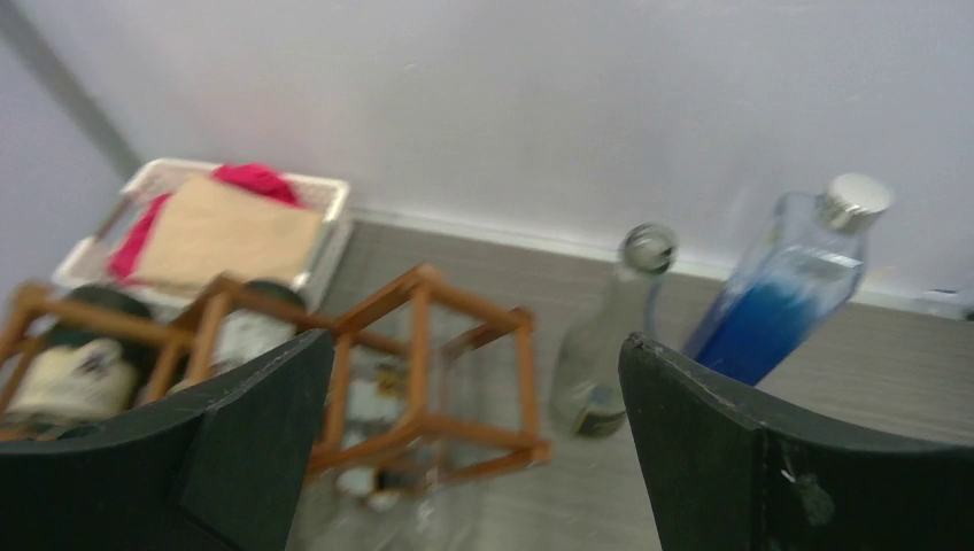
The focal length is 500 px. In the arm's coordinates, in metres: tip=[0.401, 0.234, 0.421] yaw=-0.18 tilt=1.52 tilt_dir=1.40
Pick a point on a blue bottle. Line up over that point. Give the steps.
Blue bottle: at (793, 287)
Spot straight below the gripper: below the image
Gap right in the image ≈ 0.211 m
Gap up in the image ≈ 0.125 m
Image right, in the arm's axes = (cos(yaw), sin(yaw)) = (cos(-0.18), sin(-0.18)) = (0.984, -0.179)
Image up, in the arm's axes = (-sin(yaw), cos(yaw)) = (0.179, 0.984)
Move = gap right * image right + gap up * image up = 0.211 * (0.984, -0.179) + 0.125 * (0.179, 0.984) = (0.230, 0.085) m
New position = tip + move = (0.401, 0.234) + (0.230, 0.085) = (0.631, 0.319) m
Distance to move = sqrt(0.230^2 + 0.085^2) = 0.245 m
Lined up already (within 0.02 m)? 0.245 >= 0.02, so no
